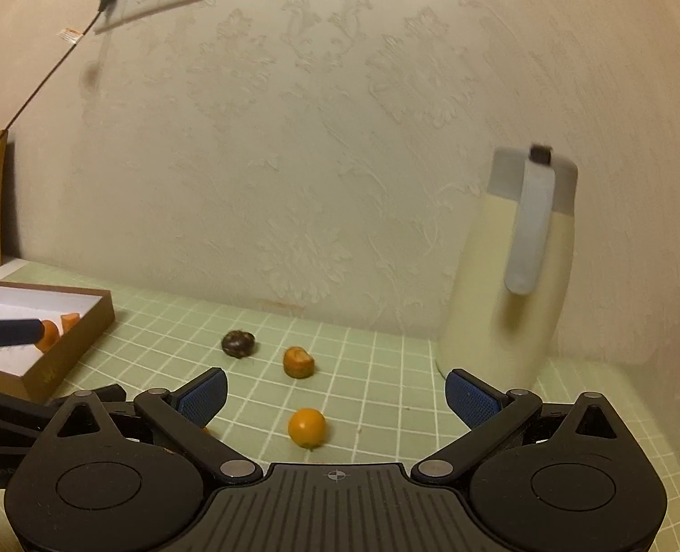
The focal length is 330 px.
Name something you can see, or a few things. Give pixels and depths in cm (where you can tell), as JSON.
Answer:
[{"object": "cream jug", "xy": [509, 290]}, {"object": "round orange fruit", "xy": [307, 428], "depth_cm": 25.9}, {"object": "brown box", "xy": [78, 339], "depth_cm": 31.2}, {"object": "dark round fruit", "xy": [238, 343], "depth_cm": 37.6}]

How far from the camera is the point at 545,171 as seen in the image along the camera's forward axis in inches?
9.50

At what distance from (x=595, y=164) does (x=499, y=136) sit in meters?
0.155

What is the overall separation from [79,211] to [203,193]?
32.0 centimetres

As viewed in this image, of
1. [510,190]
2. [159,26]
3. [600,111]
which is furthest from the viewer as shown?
[159,26]

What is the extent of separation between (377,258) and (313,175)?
0.462 ft

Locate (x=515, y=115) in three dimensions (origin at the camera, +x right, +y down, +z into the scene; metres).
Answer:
(0.225, -0.210, 0.358)

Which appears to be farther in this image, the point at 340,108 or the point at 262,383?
the point at 340,108

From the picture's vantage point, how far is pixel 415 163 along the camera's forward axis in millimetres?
406

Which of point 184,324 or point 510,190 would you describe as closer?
point 510,190

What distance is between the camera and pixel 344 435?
11.19 inches

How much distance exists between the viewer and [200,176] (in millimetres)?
459

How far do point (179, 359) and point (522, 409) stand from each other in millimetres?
373

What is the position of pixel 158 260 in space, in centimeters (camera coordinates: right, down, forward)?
(-31.1, -2.9, 51.9)

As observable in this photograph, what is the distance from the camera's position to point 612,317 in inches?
16.15

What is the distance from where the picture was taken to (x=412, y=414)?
0.317 meters

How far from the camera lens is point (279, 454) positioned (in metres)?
0.255

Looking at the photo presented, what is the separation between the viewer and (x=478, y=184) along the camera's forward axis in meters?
0.400
